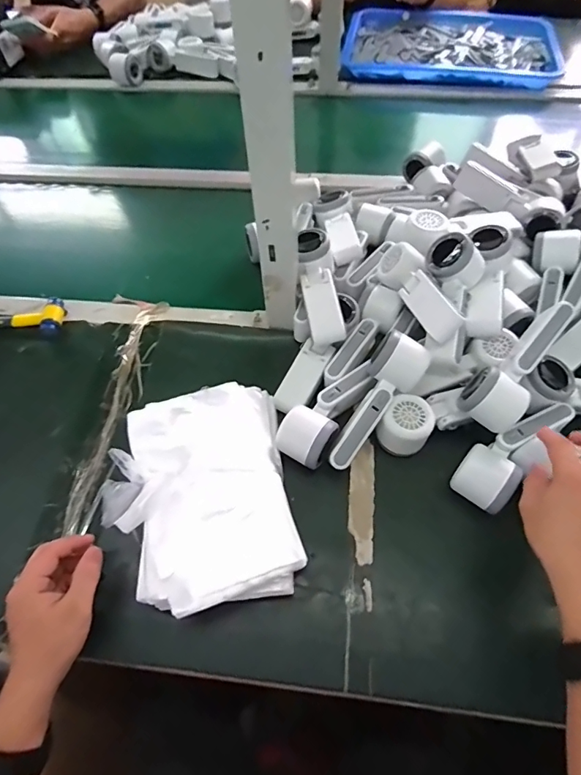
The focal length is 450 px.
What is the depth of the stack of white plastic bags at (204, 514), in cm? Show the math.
Edge pixels: (171, 398), (215, 606)
True size: about 22.6 cm
Size in the image = sqrt((215 - 171)^2 + (606 - 398)^2) = 213 px
Distance = focal length * true size / size in the image = 450 * 22.6 / 213 = 47.7 cm
